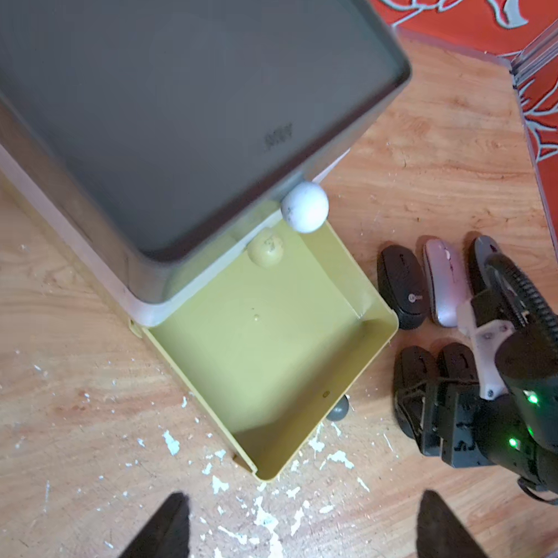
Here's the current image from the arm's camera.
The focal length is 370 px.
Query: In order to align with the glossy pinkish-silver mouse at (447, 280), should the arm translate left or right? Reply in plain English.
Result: right
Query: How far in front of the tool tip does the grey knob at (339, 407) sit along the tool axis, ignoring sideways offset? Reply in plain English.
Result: About 0.220 metres.
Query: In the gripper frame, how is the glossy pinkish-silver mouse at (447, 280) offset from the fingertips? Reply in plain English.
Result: In the end effector's own frame, reaching the glossy pinkish-silver mouse at (447, 280) takes a move of 0.188 metres to the right, 0.109 metres down and 0.381 metres forward.
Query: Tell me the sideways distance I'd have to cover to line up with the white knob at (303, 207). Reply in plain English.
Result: Roughly 0.001 metres to the right for the white knob at (303, 207).
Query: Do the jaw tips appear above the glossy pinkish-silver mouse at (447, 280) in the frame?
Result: No.
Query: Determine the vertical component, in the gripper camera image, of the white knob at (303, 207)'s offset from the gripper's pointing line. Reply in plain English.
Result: It's 0.037 metres up.
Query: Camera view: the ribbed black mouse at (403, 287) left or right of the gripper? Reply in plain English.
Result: Looks like right.
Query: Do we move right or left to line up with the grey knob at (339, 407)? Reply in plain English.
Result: Should be right.
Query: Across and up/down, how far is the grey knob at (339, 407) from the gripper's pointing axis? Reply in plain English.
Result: To line the gripper up with the grey knob at (339, 407) in its own frame, it should move 0.037 metres to the right and 0.164 metres down.
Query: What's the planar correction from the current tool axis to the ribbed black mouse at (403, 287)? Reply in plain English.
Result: To line the gripper up with the ribbed black mouse at (403, 287) in its own frame, it should move 0.122 metres to the right and 0.101 metres down.
